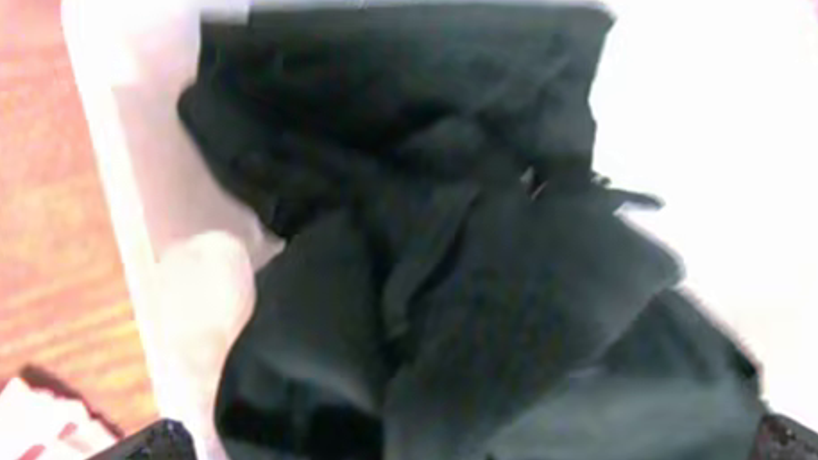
fingertip-to-container at column 117, row 188 lateral offset (inches; positive means right)	-7
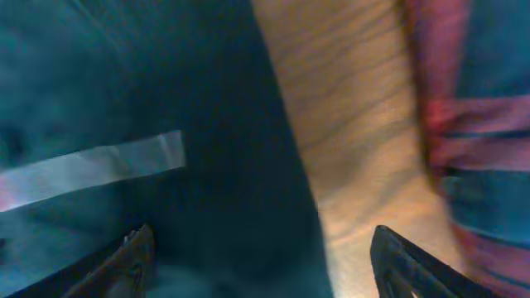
fingertip-to-pale strip lateral offset (inches; use signs: + is right)	-3
